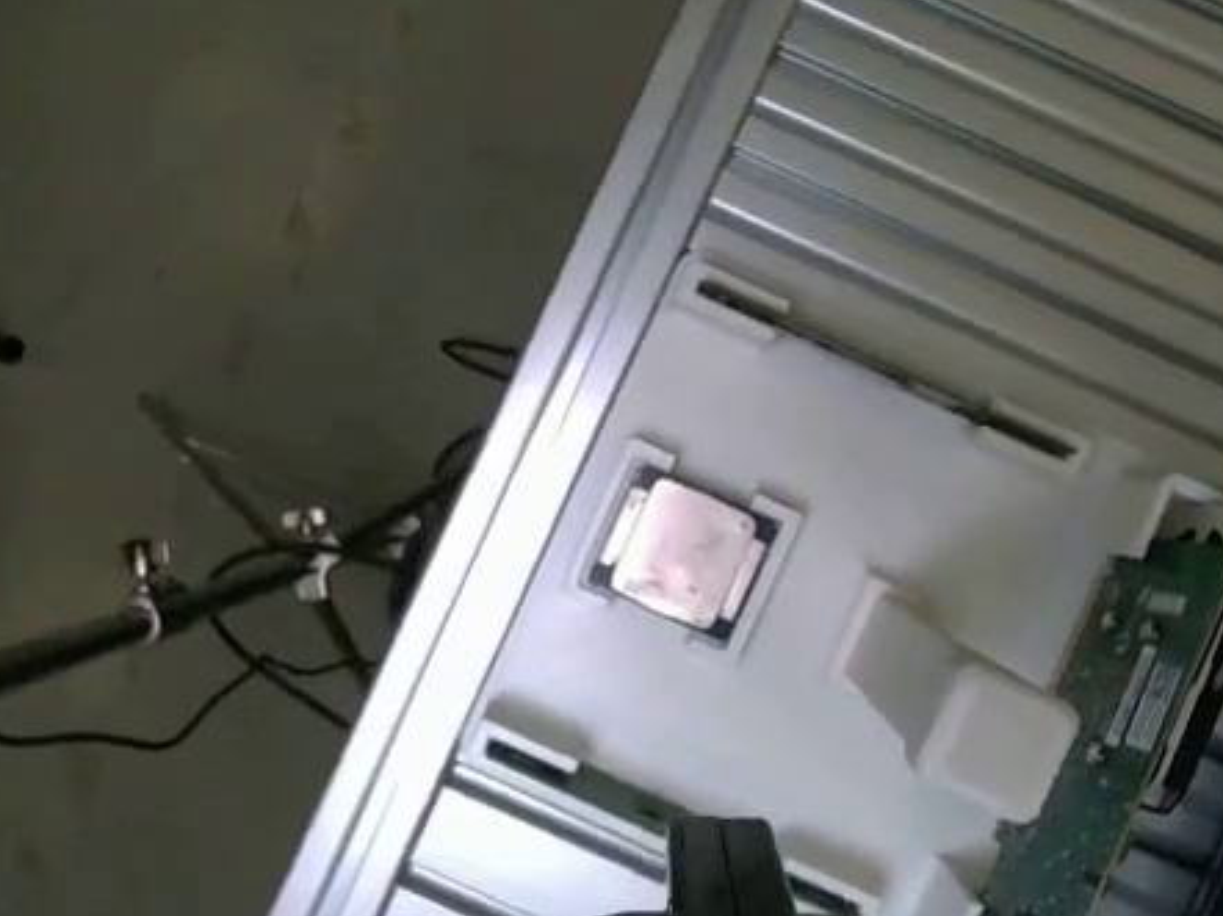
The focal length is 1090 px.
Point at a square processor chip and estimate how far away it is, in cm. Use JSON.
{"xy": [682, 552], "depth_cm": 36.6}
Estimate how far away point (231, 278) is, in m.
1.268
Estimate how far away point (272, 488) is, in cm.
125.0
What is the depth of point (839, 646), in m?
0.376
